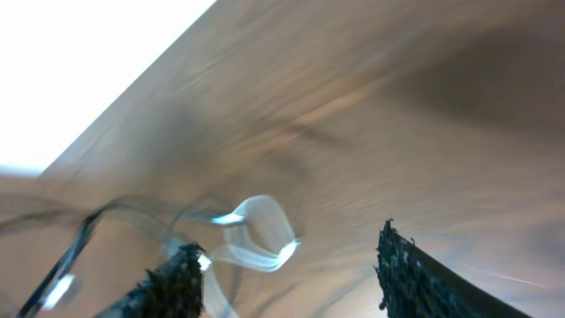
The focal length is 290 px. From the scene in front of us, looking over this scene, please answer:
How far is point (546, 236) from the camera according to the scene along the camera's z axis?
229 millimetres

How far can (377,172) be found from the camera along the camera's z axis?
314 millimetres

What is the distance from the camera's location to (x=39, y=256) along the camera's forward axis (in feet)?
2.74

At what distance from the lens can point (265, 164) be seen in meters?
0.41

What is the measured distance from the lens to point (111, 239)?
616 mm

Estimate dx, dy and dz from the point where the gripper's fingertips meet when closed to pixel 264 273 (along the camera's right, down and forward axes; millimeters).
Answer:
(-20, 118, 283)

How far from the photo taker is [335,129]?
0.35 meters

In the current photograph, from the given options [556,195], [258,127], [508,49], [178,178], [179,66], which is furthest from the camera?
[179,66]

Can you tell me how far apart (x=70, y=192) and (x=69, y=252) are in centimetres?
16.2

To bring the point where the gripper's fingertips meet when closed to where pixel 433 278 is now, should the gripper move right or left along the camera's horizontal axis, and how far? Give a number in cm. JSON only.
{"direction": "right", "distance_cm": 3.5}

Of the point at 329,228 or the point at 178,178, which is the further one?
the point at 178,178

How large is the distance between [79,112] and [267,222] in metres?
0.67

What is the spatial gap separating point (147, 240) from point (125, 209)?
10.9cm

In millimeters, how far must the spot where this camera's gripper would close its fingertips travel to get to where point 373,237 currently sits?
239

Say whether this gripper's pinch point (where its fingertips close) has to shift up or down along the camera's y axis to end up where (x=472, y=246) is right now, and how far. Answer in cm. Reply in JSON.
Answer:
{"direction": "down", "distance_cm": 4.5}

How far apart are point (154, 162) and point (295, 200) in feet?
1.11

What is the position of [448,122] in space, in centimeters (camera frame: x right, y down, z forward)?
(16.7, -3.5, 28.2)

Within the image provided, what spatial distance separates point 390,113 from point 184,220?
1.199 ft

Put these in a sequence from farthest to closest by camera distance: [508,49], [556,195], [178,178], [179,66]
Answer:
[179,66], [178,178], [508,49], [556,195]

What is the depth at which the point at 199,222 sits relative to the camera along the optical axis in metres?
0.47

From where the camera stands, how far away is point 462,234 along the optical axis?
0.856 ft

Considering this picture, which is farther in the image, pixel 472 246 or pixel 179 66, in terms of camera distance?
pixel 179 66

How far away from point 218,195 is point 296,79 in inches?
8.33

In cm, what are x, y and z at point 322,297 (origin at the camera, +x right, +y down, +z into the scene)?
(4.9, 16.0, 32.8)

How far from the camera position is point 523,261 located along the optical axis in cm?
23.4

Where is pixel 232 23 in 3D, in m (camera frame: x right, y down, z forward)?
(-0.083, -0.235, 0.500)

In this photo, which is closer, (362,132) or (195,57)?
(362,132)
